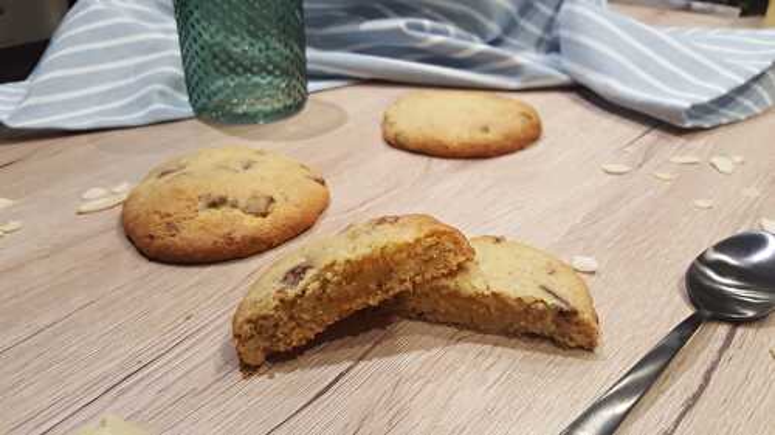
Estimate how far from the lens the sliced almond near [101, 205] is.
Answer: 43.0 centimetres
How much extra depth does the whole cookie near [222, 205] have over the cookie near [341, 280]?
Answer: 5.9 centimetres
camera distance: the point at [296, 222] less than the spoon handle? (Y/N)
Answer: N
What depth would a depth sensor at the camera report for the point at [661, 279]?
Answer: 38.4 centimetres
